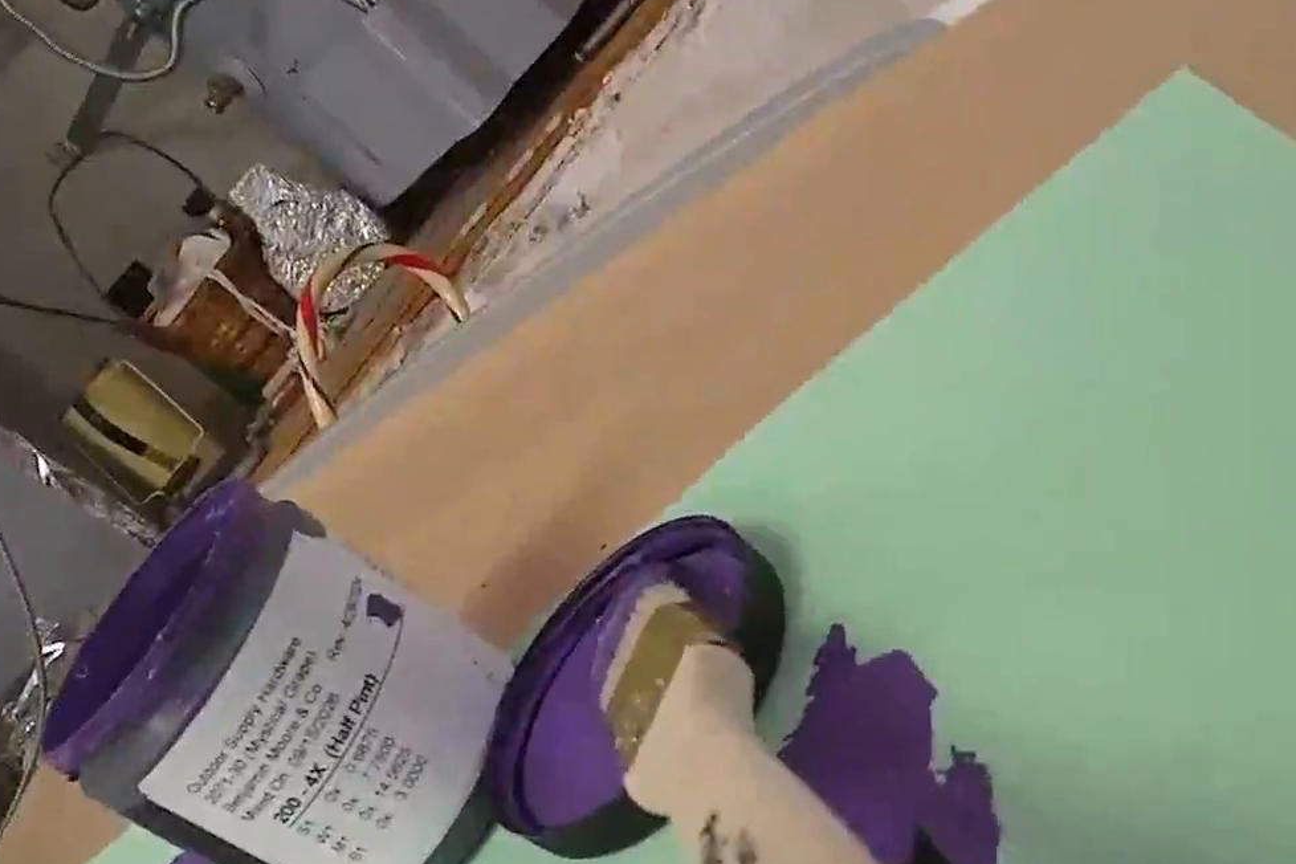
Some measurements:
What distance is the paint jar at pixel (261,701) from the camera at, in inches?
approx. 9.3 in

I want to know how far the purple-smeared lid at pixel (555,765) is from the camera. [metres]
approx. 0.253 m

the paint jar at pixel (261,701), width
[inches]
approx. 2.6 in

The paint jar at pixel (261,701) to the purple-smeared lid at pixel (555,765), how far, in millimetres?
approx. 57 mm

